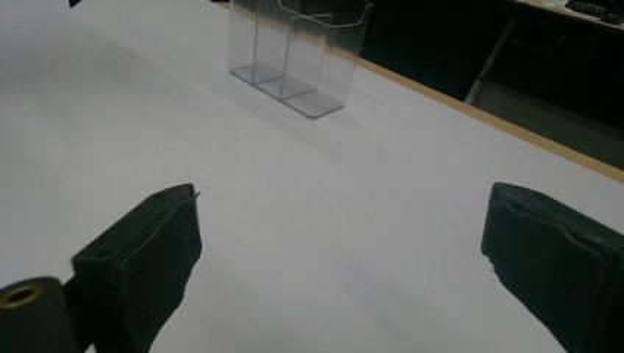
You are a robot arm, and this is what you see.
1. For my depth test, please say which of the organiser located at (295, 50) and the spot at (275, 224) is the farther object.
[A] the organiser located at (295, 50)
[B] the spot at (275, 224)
A
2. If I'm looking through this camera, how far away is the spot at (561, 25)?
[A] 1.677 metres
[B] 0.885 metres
B
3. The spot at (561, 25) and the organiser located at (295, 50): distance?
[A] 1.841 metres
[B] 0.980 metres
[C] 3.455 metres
B
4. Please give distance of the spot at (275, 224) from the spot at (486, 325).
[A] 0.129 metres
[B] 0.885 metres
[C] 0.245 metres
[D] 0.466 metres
A
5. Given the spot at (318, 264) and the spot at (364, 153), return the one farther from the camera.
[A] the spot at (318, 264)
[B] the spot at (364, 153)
B
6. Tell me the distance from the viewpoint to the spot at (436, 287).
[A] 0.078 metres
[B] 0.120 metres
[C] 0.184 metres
C
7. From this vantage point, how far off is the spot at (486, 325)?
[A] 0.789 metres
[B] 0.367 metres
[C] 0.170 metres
C
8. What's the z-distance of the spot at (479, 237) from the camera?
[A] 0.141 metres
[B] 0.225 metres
B
